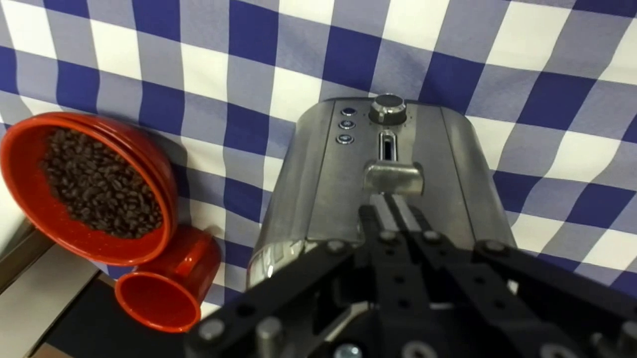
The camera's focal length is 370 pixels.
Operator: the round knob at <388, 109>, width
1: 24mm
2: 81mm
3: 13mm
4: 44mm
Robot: 1
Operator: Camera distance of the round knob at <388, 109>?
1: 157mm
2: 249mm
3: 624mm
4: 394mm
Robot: 2
